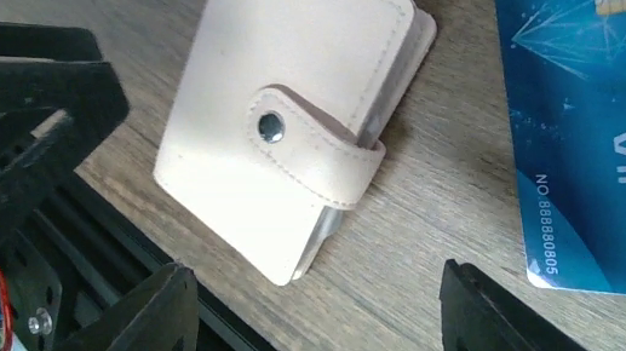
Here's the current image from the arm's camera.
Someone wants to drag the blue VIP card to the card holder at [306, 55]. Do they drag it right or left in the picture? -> left
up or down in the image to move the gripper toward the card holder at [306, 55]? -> up
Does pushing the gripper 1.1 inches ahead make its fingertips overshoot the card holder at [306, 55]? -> no
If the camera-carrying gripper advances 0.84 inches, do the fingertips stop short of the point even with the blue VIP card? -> yes
